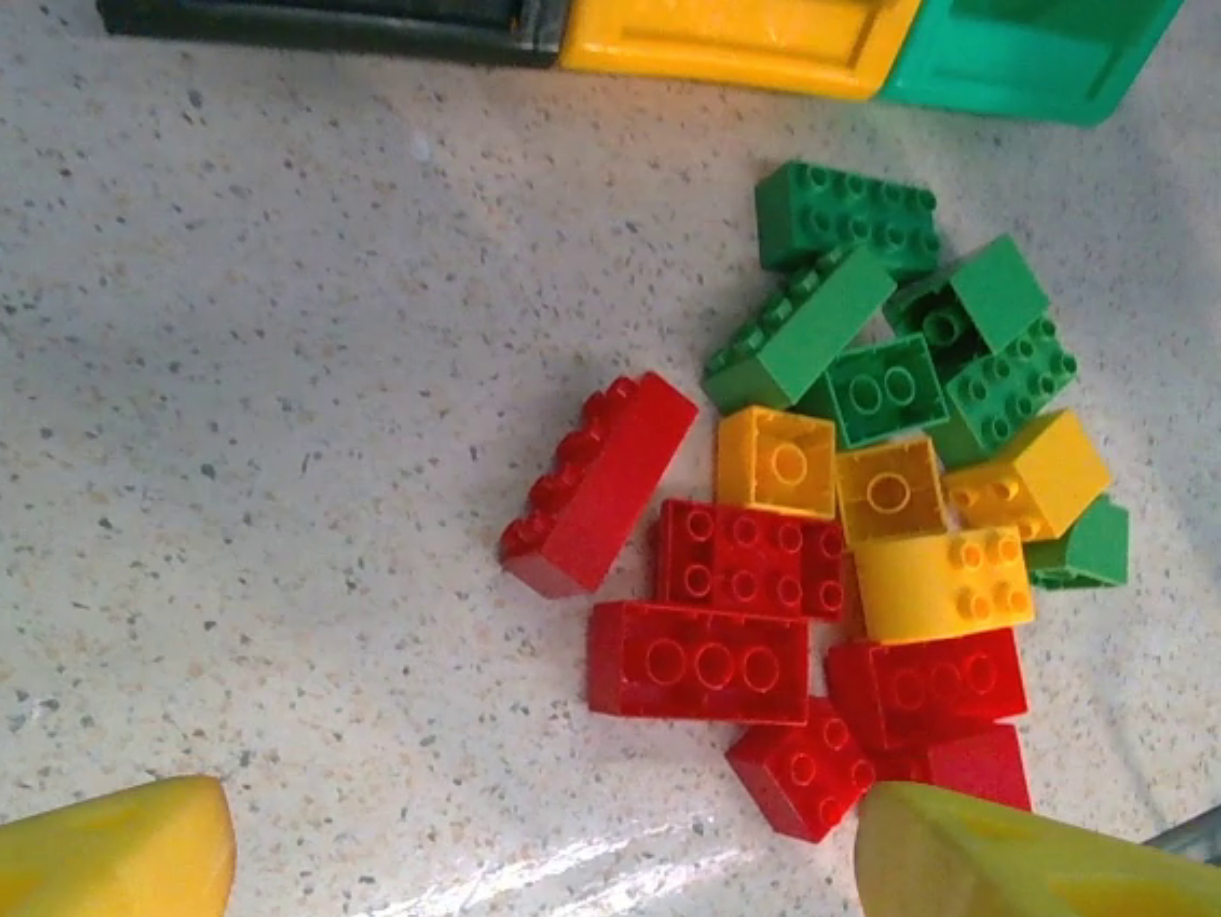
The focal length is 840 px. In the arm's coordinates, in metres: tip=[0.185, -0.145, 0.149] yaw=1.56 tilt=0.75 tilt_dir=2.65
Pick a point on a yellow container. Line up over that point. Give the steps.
Yellow container: pixel (829, 48)
Spot straight below the gripper: (334, 731)
Offset right in the picture ≈ 0.142 m
Offset up in the picture ≈ 0.216 m
Picture right, in the arm's axes = (cos(yaw), sin(yaw)) = (cos(1.56), sin(1.56)) = (0.011, 1.000)
Picture up, in the arm's axes = (-sin(yaw), cos(yaw)) = (-1.000, 0.011)
Move = offset right · picture right + offset up · picture up = 0.142 · (0.011, 1.000) + 0.216 · (-1.000, 0.011) = (-0.214, 0.144) m
New position = tip + move = (0.185, -0.145) + (-0.214, 0.144) = (-0.029, -0.001) m
Length of the move = √((-0.214)² + 0.144²) = 0.258 m
Lined up before the move (within 0.02 m)? 0.258 ≥ 0.02, so no
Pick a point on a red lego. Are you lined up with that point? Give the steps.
Red lego: pixel (585, 505)
Spot straight below the gripper: (334, 731)
Offset right in the picture ≈ 0.058 m
Offset up in the picture ≈ 0.060 m
Picture right, in the arm's axes = (cos(yaw), sin(yaw)) = (cos(1.56), sin(1.56)) = (0.011, 1.000)
Picture up, in the arm's axes = (-sin(yaw), cos(yaw)) = (-1.000, 0.011)
Move = offset right · picture right + offset up · picture up = 0.058 · (0.011, 1.000) + 0.060 · (-1.000, 0.011) = (-0.059, 0.059) m
New position = tip + move = (0.185, -0.145) + (-0.059, 0.059) = (0.126, -0.086) m
Length of the move = √((-0.059)² + 0.059²) = 0.083 m
Lined up (within 0.02 m)? 0.083 ≥ 0.02, so no
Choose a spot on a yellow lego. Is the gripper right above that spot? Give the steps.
Yellow lego: pixel (1045, 480)
Spot straight below the gripper: (334, 731)
Offset right in the picture ≈ 0.232 m
Offset up in the picture ≈ 0.082 m
Picture right, in the arm's axes = (cos(yaw), sin(yaw)) = (cos(1.56), sin(1.56)) = (0.011, 1.000)
Picture up, in the arm's axes = (-sin(yaw), cos(yaw)) = (-1.000, 0.011)
Move = offset right · picture right + offset up · picture up = 0.232 · (0.011, 1.000) + 0.082 · (-1.000, 0.011) = (-0.079, 0.233) m
New position = tip + move = (0.185, -0.145) + (-0.079, 0.233) = (0.106, 0.088) m
Length of the move = √((-0.079)² + 0.233²) = 0.246 m
Lined up (within 0.02 m)? 0.246 ≥ 0.02, so no
